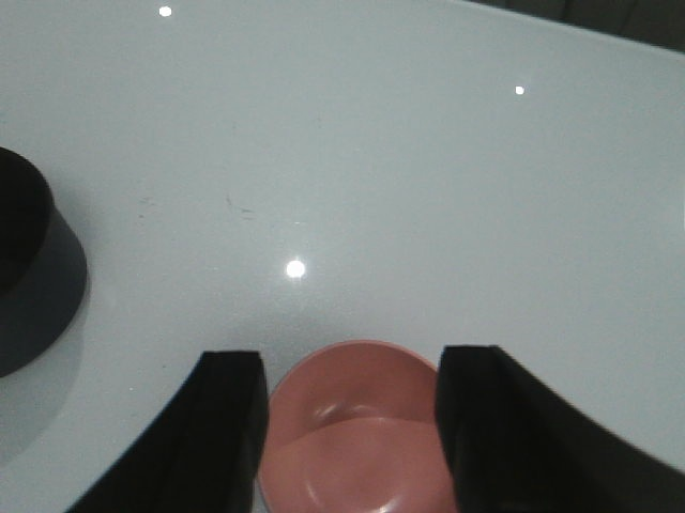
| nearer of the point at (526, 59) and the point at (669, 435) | The point at (669, 435) |
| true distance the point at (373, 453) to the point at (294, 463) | 5.3 centimeters |
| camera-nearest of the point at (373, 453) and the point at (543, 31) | The point at (373, 453) |
